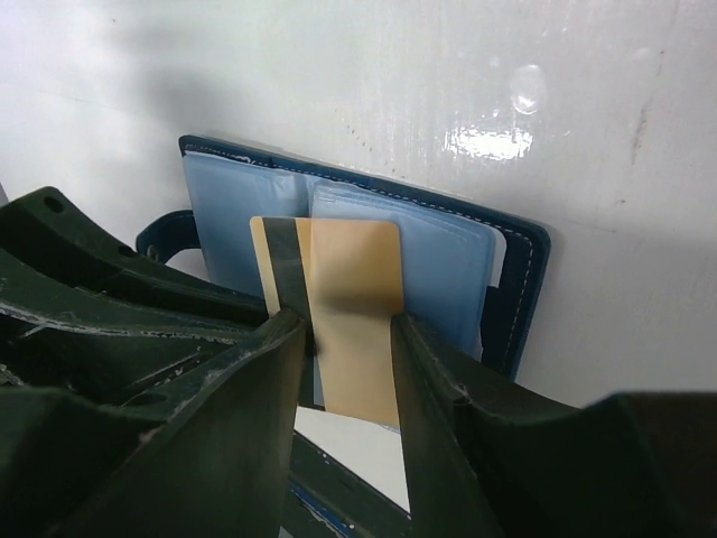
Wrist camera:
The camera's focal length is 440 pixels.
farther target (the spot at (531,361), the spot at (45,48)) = spot at (45,48)
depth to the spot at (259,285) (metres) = 0.188
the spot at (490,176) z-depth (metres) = 0.114
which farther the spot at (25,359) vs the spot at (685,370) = spot at (25,359)
